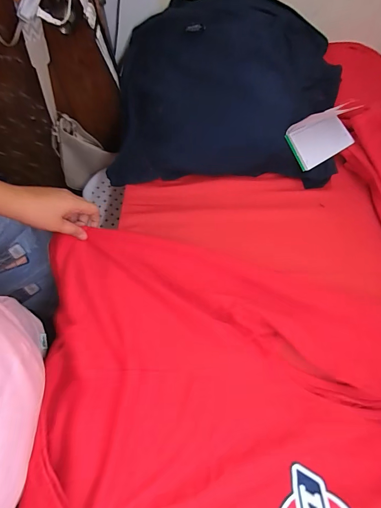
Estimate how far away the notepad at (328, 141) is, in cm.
60.7
